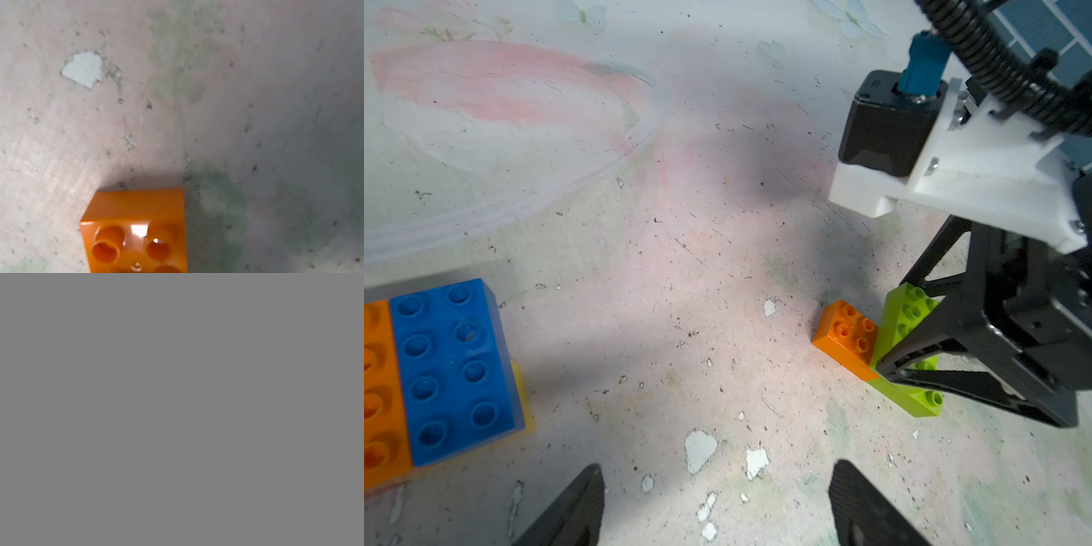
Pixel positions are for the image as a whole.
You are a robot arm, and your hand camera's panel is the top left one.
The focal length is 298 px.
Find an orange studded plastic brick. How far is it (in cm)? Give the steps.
Pixel: (135, 257)
Opposite edges: (87, 255), (186, 249)
Apparent size = √((186 − 87)² + (255 − 249)²) = 99 px
Physical size ≈ 2.8 cm
Distance = focal length × physical size ÷ apparent size = 298 × 2.8 ÷ 99 = 8.4 cm
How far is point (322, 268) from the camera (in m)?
0.12
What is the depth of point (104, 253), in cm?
8.5
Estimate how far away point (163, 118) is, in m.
0.10
